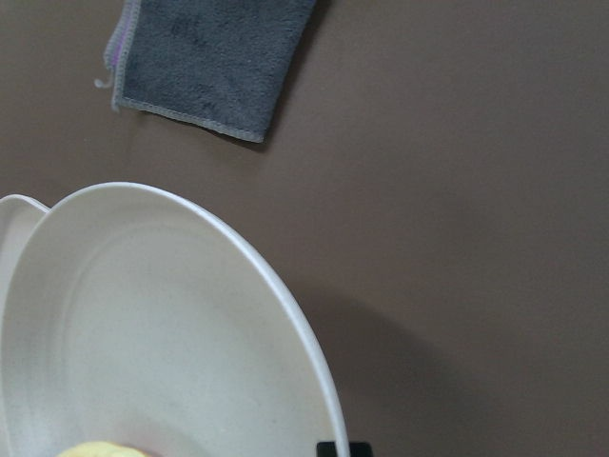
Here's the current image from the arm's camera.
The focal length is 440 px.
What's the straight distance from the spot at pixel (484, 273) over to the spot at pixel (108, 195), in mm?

Close to 191 mm.

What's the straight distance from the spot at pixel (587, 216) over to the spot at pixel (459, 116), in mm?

Close to 83 mm.

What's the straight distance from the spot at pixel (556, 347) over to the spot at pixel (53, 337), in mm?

Close to 265 mm.

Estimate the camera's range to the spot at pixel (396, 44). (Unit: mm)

That's 249 mm.

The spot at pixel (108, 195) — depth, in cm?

About 18.5 cm from the camera.

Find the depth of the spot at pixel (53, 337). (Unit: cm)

It's 23.4 cm away.

